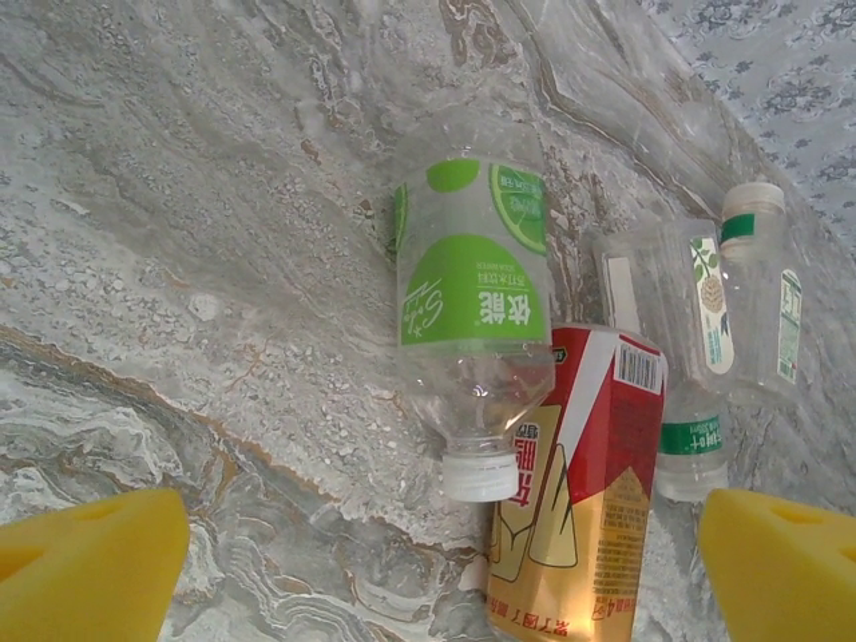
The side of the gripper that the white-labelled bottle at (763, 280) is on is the right.
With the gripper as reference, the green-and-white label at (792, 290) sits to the right.
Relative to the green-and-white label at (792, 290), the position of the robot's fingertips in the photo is lower.
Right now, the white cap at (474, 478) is 0.124 m from the gripper tips.
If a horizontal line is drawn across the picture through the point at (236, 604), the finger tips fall above it.
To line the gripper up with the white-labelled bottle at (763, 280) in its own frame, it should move 0.218 m right and 0.055 m down.
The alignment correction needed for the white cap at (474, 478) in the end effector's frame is 0.014 m right and 0.077 m down.
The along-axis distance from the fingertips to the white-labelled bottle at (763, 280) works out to 0.264 m.
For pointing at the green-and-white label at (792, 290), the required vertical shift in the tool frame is down.
